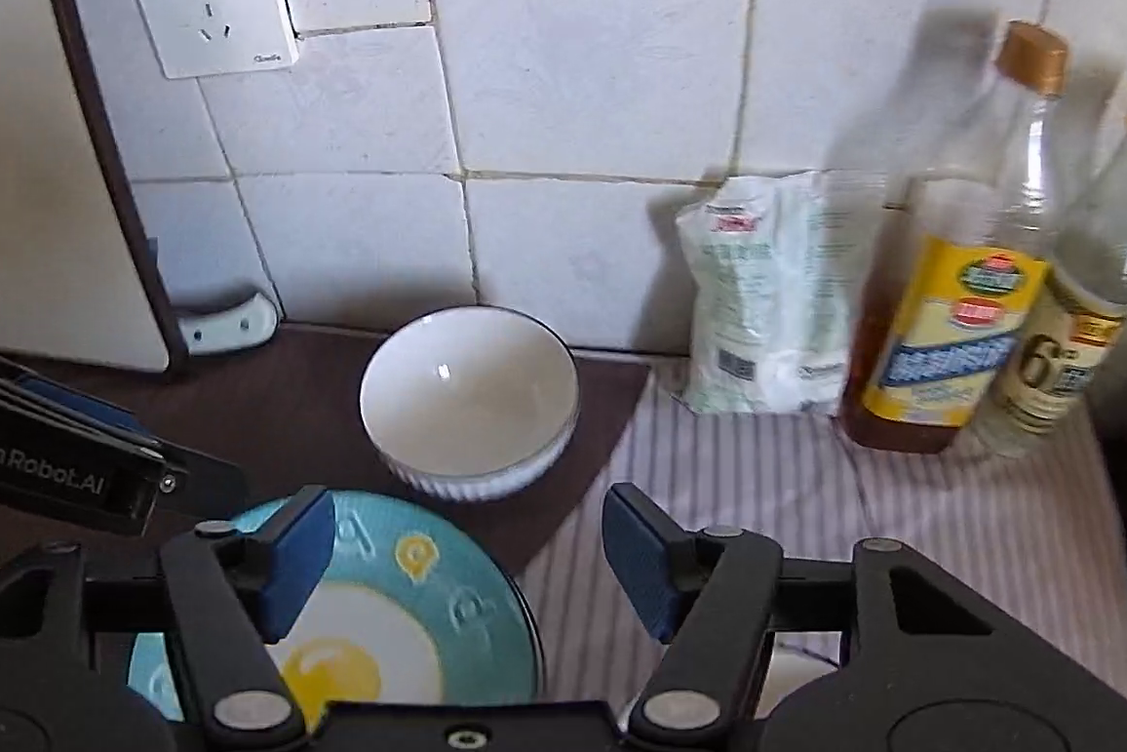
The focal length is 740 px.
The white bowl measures 11 centimetres across.
